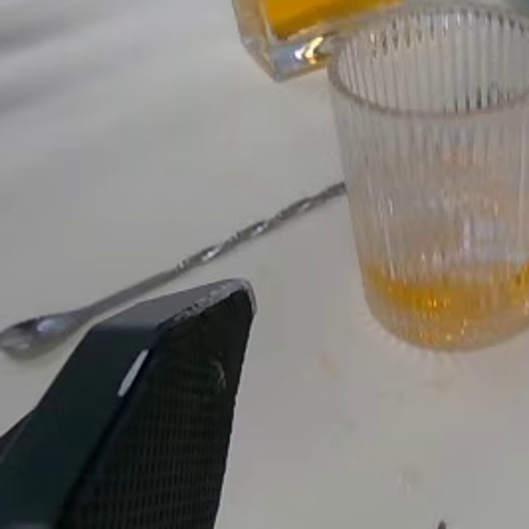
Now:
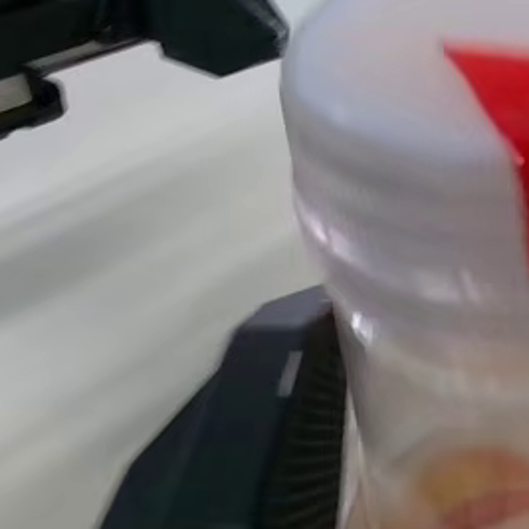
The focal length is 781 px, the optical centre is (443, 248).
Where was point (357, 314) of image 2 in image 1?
out of view
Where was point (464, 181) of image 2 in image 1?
out of view
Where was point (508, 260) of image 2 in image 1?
out of view
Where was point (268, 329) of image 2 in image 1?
on the gripper
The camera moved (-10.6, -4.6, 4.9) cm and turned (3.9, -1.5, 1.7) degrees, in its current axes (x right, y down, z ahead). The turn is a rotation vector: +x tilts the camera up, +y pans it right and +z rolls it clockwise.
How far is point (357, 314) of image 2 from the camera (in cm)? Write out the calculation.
Match in image 1: out of view, so can't triangulate
Depth ≈ 7.8 cm
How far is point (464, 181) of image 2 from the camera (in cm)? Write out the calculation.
Match in image 1: out of view, so can't triangulate
Depth ≈ 6.1 cm
